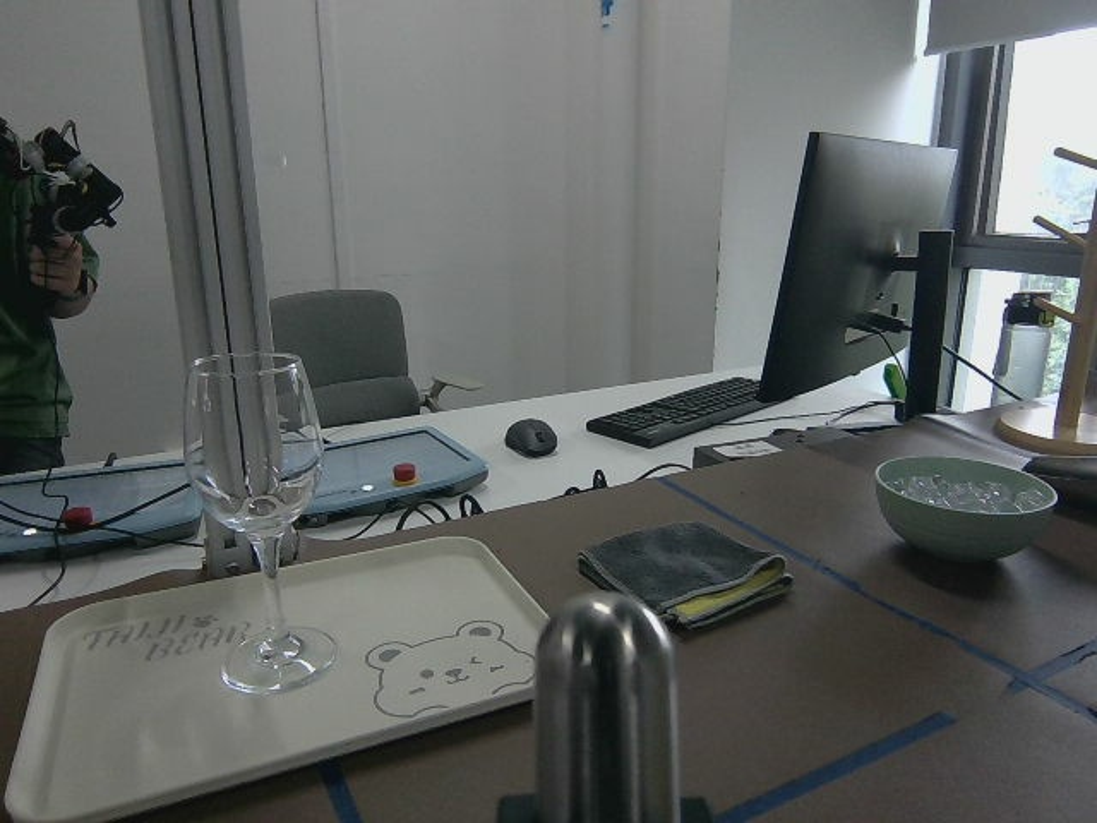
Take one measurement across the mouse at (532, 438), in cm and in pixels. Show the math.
Actual span: about 8.1 cm
Edge pixels: (506, 438), (556, 438)
Span in the image = 556 - 506 = 50 px
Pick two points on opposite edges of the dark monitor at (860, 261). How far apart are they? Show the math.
Actual span: about 31.6 cm
Edge pixels: (837, 379), (884, 140)
Span in the image = sqrt((884 - 837)^2 + (379 - 140)^2) = 244 px
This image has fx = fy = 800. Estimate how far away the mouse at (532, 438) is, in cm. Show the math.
Distance = focal length * actual span / span in the image = 800 * 8.1 / 50 = 129.6 cm
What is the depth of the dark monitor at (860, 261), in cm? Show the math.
Distance = focal length * actual span / span in the image = 800 * 31.6 / 244 = 103.6 cm
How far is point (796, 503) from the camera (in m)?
0.761
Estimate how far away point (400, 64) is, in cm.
255.7
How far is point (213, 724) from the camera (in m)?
0.449
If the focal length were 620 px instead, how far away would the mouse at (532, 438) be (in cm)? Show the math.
Distance = focal length * actual span / span in the image = 620 * 8.1 / 50 = 100.4 cm
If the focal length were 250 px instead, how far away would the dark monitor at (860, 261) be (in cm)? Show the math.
Distance = focal length * actual span / span in the image = 250 * 31.6 / 244 = 32.4 cm
